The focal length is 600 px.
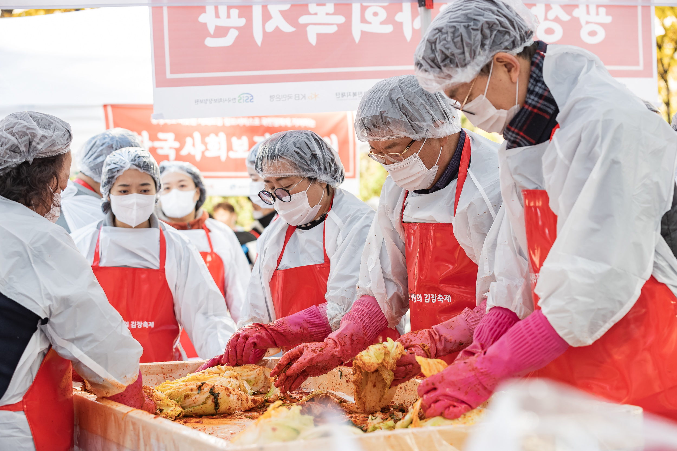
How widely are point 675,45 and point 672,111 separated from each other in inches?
47.6

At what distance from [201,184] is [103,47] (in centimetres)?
156

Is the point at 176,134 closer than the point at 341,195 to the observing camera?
No

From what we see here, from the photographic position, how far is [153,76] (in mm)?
3562

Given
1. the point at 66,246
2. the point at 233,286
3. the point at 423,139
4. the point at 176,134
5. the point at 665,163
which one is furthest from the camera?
the point at 176,134

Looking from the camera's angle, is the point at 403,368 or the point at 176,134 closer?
the point at 403,368

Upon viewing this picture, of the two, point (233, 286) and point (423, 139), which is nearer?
point (423, 139)

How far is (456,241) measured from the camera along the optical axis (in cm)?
247

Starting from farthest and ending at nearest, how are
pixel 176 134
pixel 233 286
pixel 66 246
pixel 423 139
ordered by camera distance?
pixel 176 134
pixel 233 286
pixel 423 139
pixel 66 246

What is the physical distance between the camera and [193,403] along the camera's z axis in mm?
2301

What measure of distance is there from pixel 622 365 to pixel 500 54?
96 centimetres

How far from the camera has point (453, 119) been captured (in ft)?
8.23

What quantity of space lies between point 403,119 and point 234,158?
4.12 m

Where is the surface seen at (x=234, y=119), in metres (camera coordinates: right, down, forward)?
(-1.11, -1.13, 6.32)

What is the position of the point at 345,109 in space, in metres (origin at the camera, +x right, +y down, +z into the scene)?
(0.04, -0.70, 3.61)

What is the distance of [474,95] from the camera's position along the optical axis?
6.07ft

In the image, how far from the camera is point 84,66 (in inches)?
216

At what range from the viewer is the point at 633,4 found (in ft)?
12.1

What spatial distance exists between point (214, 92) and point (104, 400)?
2.05 metres

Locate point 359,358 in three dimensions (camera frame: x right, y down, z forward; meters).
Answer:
(0.07, 0.46, 2.08)

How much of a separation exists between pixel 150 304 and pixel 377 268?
1720 millimetres

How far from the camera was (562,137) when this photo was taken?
1.69m

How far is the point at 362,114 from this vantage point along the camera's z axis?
8.18 feet
